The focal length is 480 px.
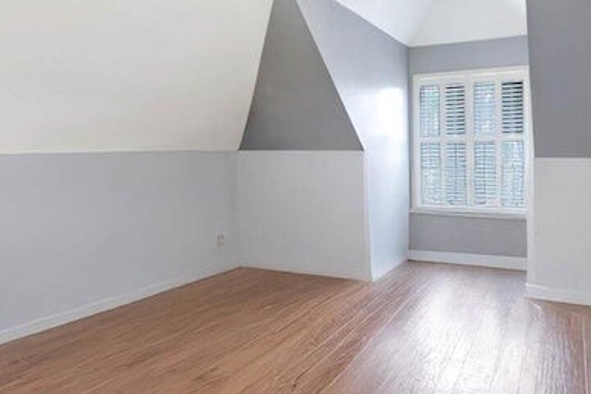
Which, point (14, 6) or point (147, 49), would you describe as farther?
point (147, 49)

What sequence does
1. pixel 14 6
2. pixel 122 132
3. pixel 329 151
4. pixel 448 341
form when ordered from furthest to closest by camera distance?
1. pixel 329 151
2. pixel 122 132
3. pixel 448 341
4. pixel 14 6

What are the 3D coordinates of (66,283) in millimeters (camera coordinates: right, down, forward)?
(-1676, 620, 3751)

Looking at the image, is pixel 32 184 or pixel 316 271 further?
pixel 316 271

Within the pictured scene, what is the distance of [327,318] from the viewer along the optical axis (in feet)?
11.9

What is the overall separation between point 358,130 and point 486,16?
1931 mm

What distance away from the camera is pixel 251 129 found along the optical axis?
16.2ft

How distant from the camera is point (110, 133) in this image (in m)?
3.81

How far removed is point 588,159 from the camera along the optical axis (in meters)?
3.60

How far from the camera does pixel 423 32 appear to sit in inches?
200

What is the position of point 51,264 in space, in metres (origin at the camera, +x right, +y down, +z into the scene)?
(-1.74, 0.47, 3.65)

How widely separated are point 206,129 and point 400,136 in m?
2.09

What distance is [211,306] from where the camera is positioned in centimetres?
406

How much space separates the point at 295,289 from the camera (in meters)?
4.44

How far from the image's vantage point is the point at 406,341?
3163 millimetres

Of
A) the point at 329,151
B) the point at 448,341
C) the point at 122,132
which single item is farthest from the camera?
the point at 329,151

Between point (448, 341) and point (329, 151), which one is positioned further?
point (329, 151)

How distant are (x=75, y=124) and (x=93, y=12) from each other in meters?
0.99

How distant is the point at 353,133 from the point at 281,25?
1.19 metres

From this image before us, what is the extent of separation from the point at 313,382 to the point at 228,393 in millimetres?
450

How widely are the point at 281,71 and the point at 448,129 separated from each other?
213 centimetres

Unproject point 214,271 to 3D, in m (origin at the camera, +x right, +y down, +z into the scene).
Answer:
(-0.81, 0.74, 5.08)

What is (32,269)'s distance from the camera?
139 inches
